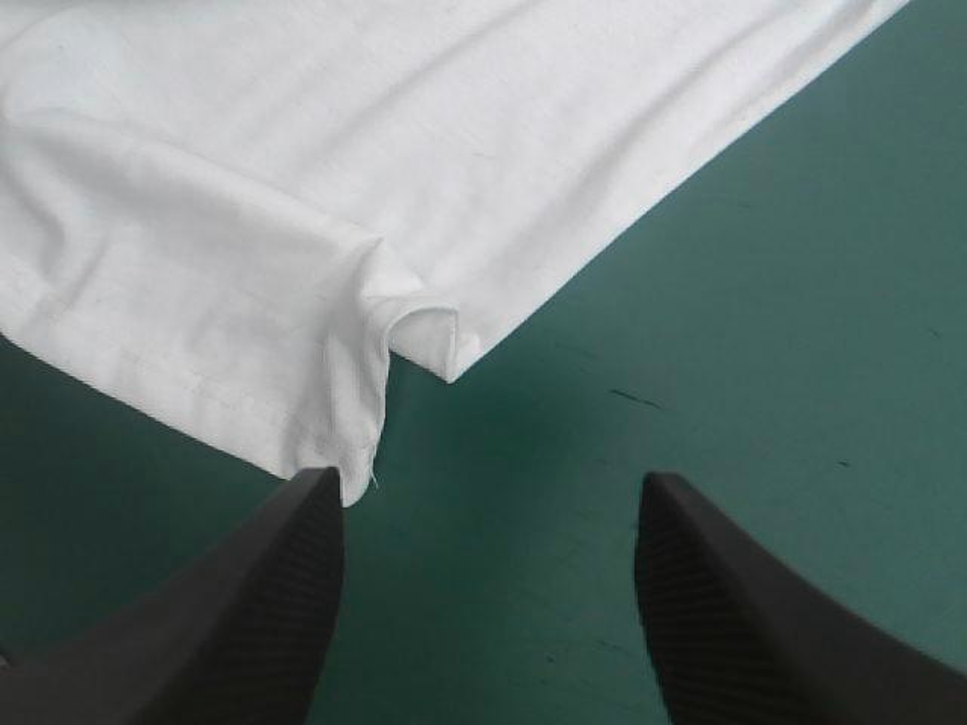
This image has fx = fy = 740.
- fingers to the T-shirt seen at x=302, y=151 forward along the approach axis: 17 cm
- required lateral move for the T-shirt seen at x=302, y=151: left
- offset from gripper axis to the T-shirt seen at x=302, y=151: left: 7 cm / up: 4 cm
